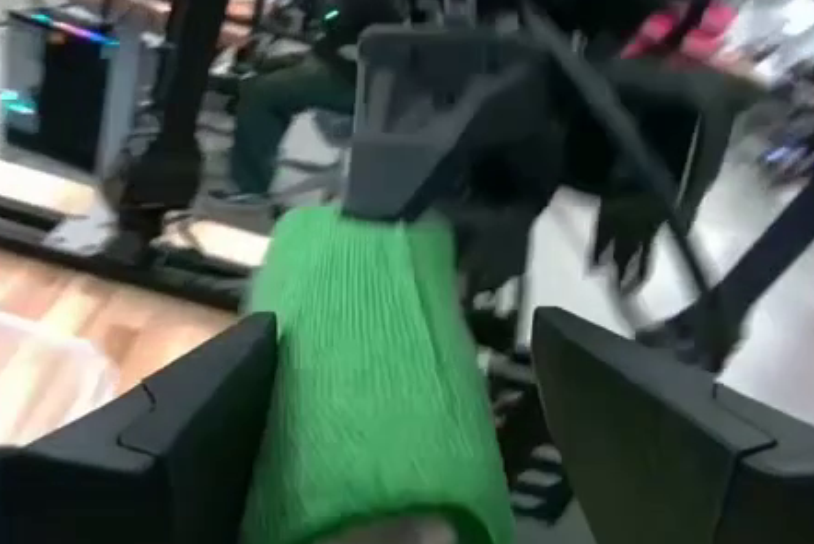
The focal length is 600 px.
Distance from the fingertips to the green stretchy bandage roll @ (380, 450): 2.7 centimeters.
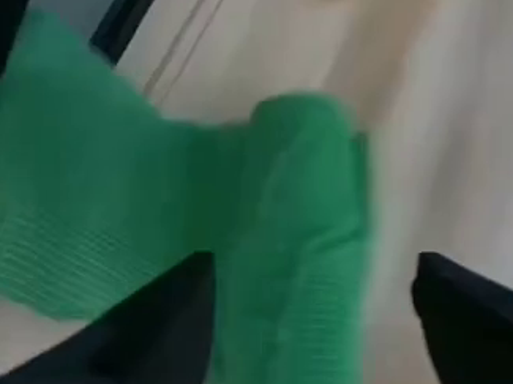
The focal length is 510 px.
Distance from the fingertips to the green cloth @ (63, 192): 11.0 centimeters.
